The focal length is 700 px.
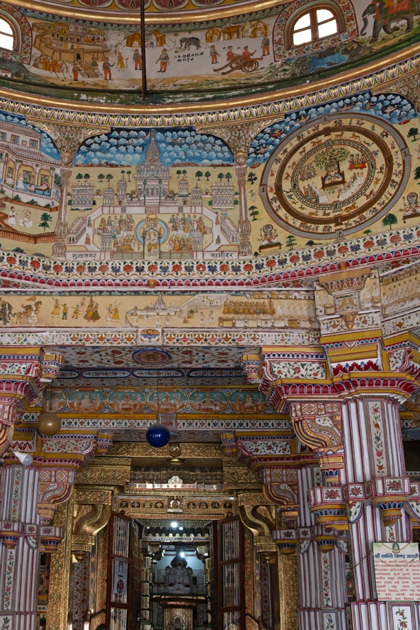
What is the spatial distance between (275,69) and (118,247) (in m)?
2.79

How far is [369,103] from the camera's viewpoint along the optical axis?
831 cm

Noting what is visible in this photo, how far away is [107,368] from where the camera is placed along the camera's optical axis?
10228mm

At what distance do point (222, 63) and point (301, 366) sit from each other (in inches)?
149

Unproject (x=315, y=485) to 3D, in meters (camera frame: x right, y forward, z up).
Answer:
(1.59, 10.40, -2.59)

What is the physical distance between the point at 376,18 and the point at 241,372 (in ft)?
15.3

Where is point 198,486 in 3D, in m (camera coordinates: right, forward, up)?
(-0.24, 14.35, -3.64)

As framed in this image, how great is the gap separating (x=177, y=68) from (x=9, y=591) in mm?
7645

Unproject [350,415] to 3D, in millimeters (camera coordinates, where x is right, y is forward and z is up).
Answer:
(1518, 7631, -1116)

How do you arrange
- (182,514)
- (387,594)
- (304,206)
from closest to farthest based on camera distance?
(387,594) < (304,206) < (182,514)

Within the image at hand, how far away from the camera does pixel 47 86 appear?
28.1ft

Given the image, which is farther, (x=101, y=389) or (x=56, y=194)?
(x=101, y=389)

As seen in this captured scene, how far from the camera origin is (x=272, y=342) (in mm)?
7798

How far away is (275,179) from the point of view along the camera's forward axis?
27.6 feet

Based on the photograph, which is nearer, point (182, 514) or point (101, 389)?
point (101, 389)

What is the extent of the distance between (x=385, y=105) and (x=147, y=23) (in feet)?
10.0

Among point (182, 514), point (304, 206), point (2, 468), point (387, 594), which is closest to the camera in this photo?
point (387, 594)

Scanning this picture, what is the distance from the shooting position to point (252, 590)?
13.4m

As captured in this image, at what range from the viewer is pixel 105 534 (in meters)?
14.0

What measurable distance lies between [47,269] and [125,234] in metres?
0.98

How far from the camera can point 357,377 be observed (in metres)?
7.59

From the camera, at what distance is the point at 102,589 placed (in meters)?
13.5

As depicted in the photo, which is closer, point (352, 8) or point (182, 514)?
point (352, 8)
